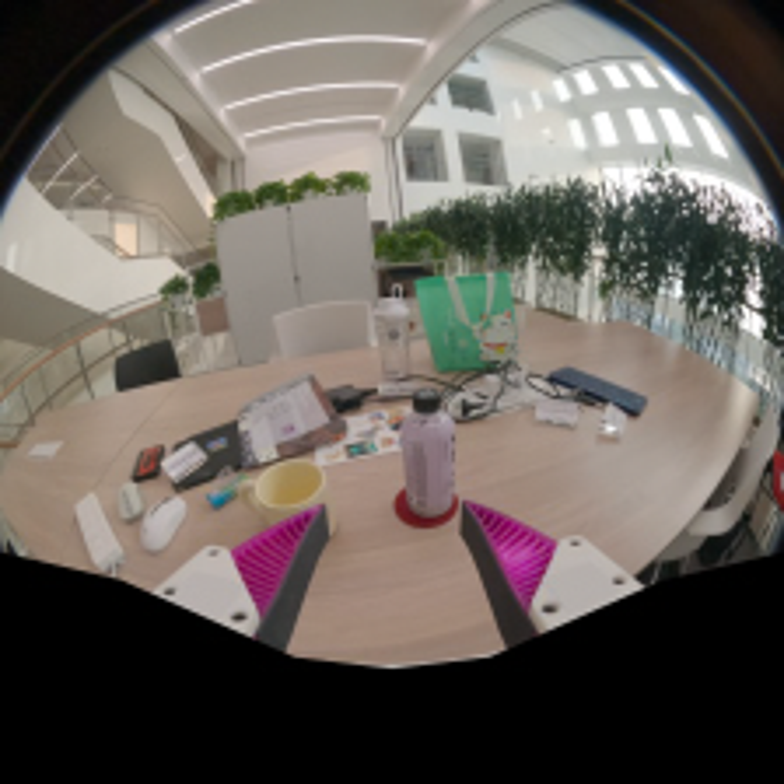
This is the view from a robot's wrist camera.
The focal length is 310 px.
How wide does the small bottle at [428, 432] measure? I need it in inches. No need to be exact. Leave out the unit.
2
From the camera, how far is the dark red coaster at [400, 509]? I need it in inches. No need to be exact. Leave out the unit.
16
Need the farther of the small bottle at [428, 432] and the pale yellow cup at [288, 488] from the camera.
pale yellow cup
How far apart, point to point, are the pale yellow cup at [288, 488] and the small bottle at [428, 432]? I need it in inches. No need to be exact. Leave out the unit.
8
